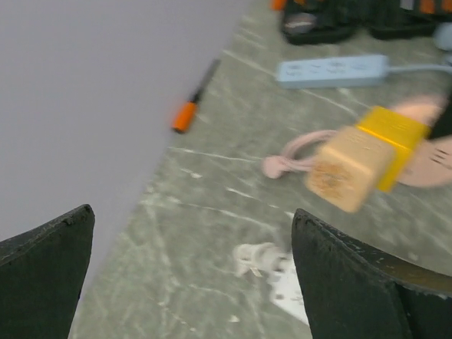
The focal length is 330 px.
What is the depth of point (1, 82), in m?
0.38
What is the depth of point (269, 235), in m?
0.52
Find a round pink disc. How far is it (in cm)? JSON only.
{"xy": [443, 159], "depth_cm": 35.8}
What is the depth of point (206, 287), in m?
0.53
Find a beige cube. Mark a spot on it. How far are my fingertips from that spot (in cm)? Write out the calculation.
Where the fingertips would meet: at (192, 214), depth ≈ 14.9 cm
Beige cube: at (352, 161), depth ≈ 29.3 cm
Forward = object depth − fingertip depth = 29.3 − 14.9 = 14.4 cm
Right of the fingertips ≈ 13.6 cm
Down from the fingertips ≈ -3.0 cm
Straight-line distance = √(forward² + right² + down²) = √(14.4² + 13.6² + (-3.0)²) = 20.0 cm
